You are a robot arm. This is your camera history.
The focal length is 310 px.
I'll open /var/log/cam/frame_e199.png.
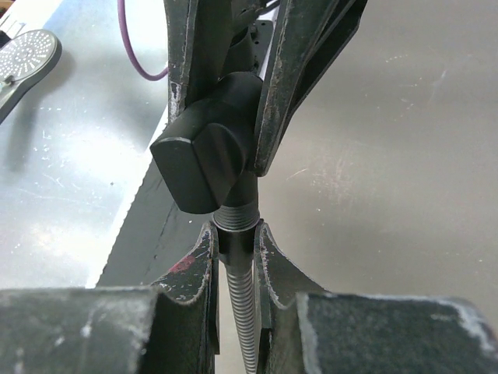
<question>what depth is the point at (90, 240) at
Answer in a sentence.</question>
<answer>The picture puts the point at (90, 240) at a depth of 36.1 cm.</answer>
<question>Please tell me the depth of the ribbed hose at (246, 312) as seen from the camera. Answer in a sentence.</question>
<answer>The range from the camera to the ribbed hose at (246, 312) is 16.7 cm.</answer>
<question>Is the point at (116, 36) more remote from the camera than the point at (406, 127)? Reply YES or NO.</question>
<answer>YES.</answer>
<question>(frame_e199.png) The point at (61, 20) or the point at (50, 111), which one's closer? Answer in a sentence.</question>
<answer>When the point at (50, 111) and the point at (61, 20) are compared by distance to the camera, the closer is the point at (50, 111).</answer>
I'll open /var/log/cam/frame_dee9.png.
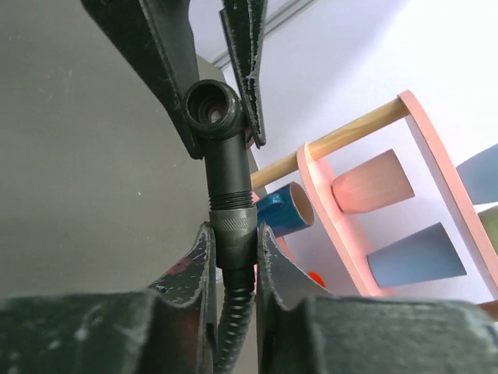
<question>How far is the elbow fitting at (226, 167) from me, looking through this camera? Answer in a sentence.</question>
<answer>The range from the camera to the elbow fitting at (226, 167) is 12.9 cm.</answer>
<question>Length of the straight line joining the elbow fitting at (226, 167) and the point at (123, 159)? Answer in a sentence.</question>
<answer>In the real scene, the elbow fitting at (226, 167) and the point at (123, 159) are separated by 33.6 cm, point to point.</answer>
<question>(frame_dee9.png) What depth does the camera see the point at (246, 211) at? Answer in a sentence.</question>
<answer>The point at (246, 211) sits 13.0 cm from the camera.</answer>
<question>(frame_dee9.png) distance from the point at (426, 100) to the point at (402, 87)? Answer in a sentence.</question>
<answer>The distance separating the point at (426, 100) and the point at (402, 87) is roughly 6.2 cm.</answer>
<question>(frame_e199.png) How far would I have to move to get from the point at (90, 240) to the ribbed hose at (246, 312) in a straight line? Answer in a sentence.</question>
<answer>The real-world distance between the point at (90, 240) and the ribbed hose at (246, 312) is approximately 27.1 cm.</answer>
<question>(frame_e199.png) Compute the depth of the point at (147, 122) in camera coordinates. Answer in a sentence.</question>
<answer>The camera is separated from the point at (147, 122) by 42.7 cm.</answer>
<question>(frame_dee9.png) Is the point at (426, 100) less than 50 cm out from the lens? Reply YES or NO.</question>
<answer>NO.</answer>
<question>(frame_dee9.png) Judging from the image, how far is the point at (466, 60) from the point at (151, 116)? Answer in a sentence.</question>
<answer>Between the point at (466, 60) and the point at (151, 116), the distance is 64.0 cm.</answer>
